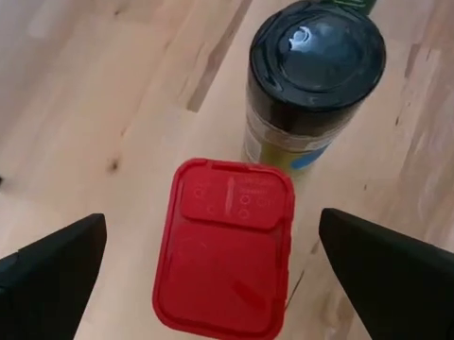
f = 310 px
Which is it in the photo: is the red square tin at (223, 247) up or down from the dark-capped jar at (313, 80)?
down
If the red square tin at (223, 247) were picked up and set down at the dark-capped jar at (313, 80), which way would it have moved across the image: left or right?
right
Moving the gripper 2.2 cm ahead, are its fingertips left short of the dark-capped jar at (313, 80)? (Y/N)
N
